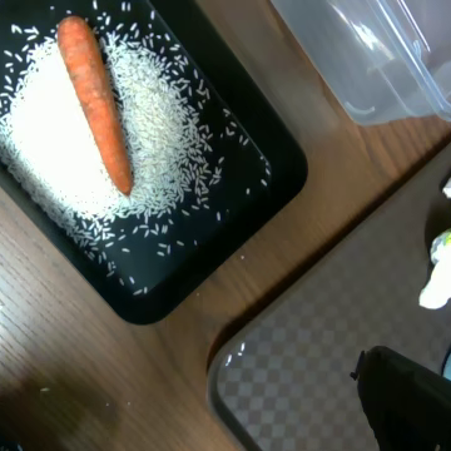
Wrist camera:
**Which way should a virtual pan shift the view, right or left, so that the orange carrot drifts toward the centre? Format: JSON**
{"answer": "left"}

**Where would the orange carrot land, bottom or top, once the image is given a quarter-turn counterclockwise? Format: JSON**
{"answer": "bottom"}

